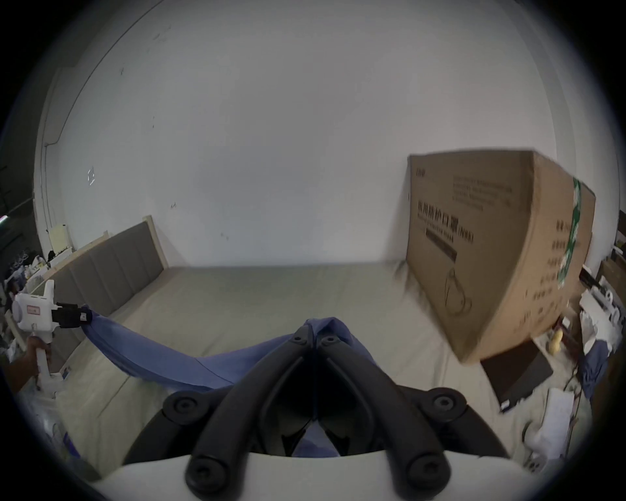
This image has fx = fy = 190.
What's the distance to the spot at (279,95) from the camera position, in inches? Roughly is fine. The spot at (279,95) sits about 24 in away.
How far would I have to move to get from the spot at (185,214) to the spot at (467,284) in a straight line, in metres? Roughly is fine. About 1.27 m.
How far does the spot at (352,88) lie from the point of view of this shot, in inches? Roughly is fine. The spot at (352,88) sits about 22 in away.
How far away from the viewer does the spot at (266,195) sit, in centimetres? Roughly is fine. The depth is 81 cm.
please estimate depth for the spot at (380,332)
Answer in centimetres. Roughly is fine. Estimated at 47 cm.
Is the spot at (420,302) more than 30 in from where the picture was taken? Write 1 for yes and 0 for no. 0
